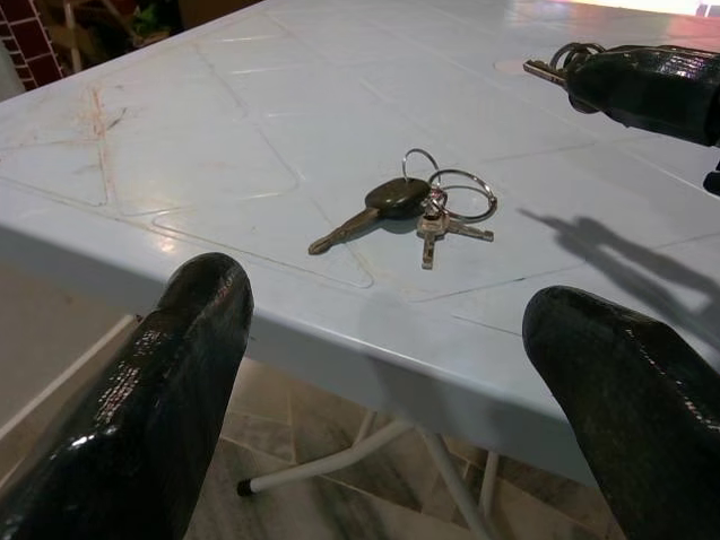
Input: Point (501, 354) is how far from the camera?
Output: Close to 0.187 m.
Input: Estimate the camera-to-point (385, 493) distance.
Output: Estimated at 0.846 m.
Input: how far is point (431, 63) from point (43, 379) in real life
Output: Roughly 0.917 m.
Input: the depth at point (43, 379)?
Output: It's 0.894 m away.
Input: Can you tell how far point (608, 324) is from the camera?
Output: Maybe 0.077 m.
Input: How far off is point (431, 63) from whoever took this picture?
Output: It's about 0.455 m away.
